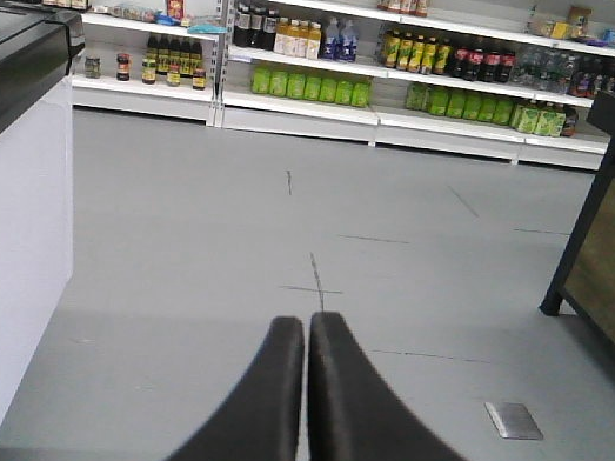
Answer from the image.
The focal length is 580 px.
Between the spot at 242,133 and the spot at 273,187, which is at greater depth?
1. the spot at 273,187
2. the spot at 242,133
2

I want to know how far the spot at 282,25 is from the spot at 486,109.
1. 1.4 m
2. 0.9 m
3. 0.6 m
4. 0.4 m
1

Which is further into the scene, the spot at 408,292 or the spot at 412,52?
1. the spot at 408,292
2. the spot at 412,52
2

